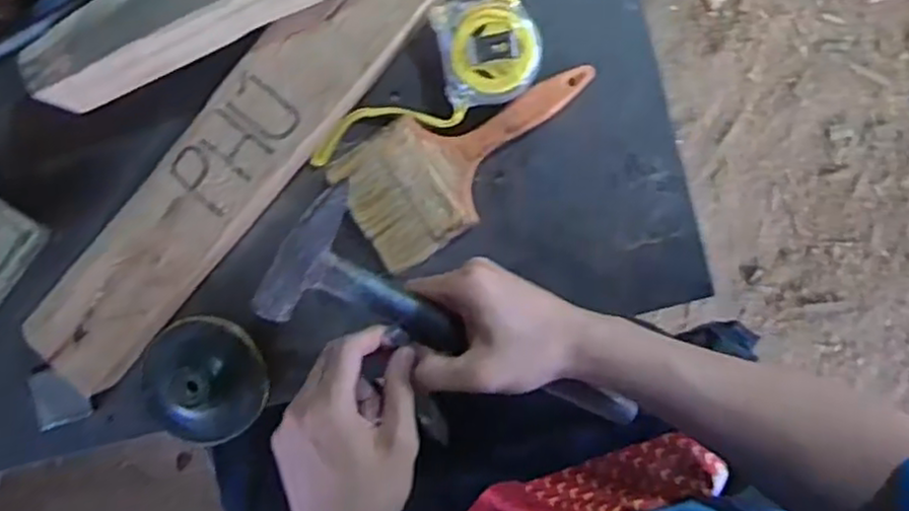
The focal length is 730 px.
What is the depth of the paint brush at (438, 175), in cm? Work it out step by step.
Opposite edges: (358, 228), (594, 67)
Real span across the view ≈ 20.0 cm
Span in pixels = √((594 - 358)² + (228 - 67)²) = 286 px
Depth = focal length · real span / span in pixels = 730 · 20.0 / 286 = 51.0 cm
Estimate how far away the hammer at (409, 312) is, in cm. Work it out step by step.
Opposite edges: (251, 298), (636, 410)
Real span across the view ≈ 26.3 cm
Span in pixels = √((636 - 251)² + (410 - 298)²) = 401 px
Depth = focal length · real span / span in pixels = 730 · 26.3 / 401 = 47.9 cm
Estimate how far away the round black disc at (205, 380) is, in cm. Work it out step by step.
Opposite edges: (205, 315), (205, 444)
Real span across the view ≈ 9.3 cm
Span in pixels = 444 - 315 = 129 px
Depth = focal length · real span / span in pixels = 730 · 9.3 / 129 = 52.6 cm
